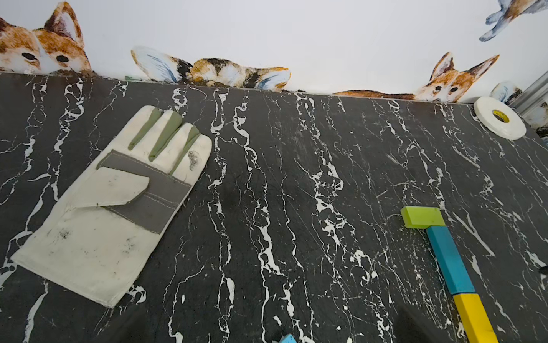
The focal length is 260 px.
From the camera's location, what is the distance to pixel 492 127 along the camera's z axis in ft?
1.934

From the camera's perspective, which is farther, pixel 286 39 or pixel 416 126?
pixel 416 126

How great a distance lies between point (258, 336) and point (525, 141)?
0.715 metres

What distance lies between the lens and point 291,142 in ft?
1.464

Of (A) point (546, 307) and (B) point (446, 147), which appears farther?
(B) point (446, 147)

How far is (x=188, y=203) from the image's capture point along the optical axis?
13.71 inches

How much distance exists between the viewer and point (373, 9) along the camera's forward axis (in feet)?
1.473

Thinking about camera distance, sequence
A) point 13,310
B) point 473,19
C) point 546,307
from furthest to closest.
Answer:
point 473,19 > point 546,307 > point 13,310

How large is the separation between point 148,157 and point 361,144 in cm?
36.2

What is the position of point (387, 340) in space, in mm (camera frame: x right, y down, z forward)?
(136, 189, 309)

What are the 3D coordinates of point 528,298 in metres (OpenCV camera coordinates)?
(0.375, 0.175, 0.381)

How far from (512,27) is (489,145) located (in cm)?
21.9

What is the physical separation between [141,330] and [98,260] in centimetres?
24.6

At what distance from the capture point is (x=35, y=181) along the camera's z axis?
12.68 inches

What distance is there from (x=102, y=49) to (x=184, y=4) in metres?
0.160

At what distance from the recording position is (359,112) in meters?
0.530

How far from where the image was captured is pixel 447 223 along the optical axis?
0.424 metres

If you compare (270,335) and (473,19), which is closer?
(270,335)

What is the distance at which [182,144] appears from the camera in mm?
383

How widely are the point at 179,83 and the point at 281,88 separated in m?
0.204

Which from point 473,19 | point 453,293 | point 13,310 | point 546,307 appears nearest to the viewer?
point 13,310

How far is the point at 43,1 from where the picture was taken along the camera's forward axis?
14.48 inches

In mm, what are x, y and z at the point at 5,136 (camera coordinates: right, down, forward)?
(-365, -44, 346)
